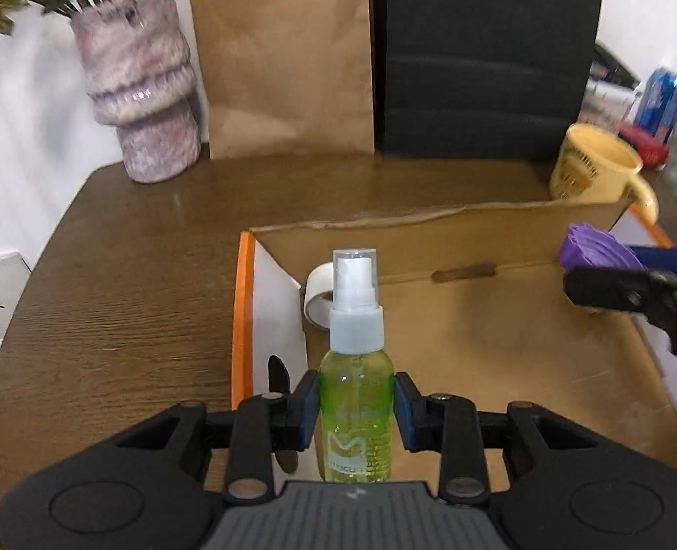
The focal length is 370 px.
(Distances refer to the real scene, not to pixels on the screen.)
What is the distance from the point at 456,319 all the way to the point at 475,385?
0.182 ft

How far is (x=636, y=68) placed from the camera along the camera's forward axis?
399mm

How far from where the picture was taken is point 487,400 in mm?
222

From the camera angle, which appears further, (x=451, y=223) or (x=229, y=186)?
(x=229, y=186)

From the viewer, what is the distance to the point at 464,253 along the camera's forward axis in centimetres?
28.6

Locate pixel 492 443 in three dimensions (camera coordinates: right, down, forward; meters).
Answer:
(0.044, 0.048, 0.092)

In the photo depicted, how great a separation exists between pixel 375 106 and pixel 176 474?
1.388 feet

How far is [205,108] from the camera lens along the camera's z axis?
440 mm

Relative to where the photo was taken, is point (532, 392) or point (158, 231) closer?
point (532, 392)

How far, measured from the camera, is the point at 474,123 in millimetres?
386

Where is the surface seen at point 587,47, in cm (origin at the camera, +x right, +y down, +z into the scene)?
(28.3, -27.0, 29.8)

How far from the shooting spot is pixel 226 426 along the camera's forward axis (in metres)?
0.093

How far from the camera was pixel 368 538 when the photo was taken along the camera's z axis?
0.151 ft

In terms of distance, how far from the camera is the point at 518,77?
340mm

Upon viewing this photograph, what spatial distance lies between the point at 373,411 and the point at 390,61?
343 millimetres

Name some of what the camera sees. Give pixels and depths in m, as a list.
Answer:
- green spray bottle (356, 405): 0.133 m
- white tape roll (318, 296): 0.250 m
- table (112, 281): 0.314 m
- yellow mug (594, 164): 0.300 m
- purple lid (594, 251): 0.153 m
- open cardboard box (484, 226): 0.267 m

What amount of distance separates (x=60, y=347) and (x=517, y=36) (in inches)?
21.58

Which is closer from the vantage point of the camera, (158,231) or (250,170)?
(158,231)
